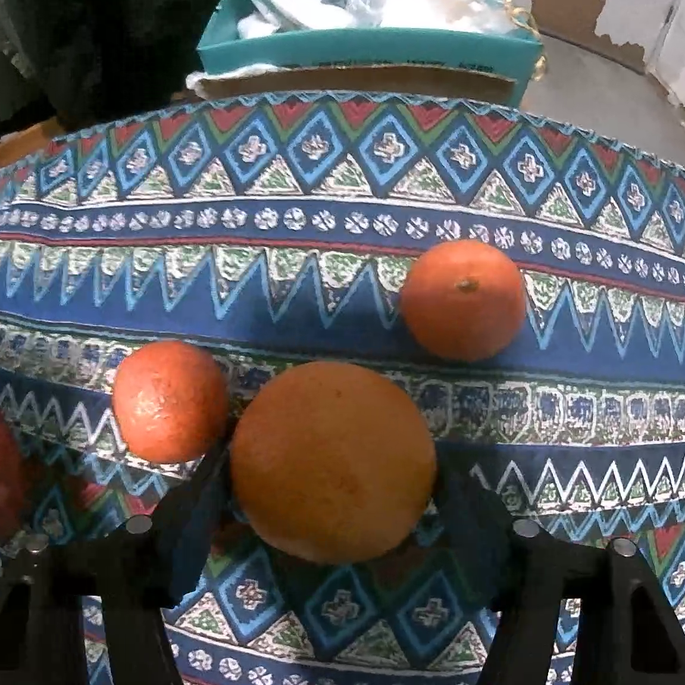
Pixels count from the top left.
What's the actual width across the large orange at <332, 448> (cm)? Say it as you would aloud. six centimetres
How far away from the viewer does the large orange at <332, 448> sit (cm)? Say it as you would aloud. nine centimetres
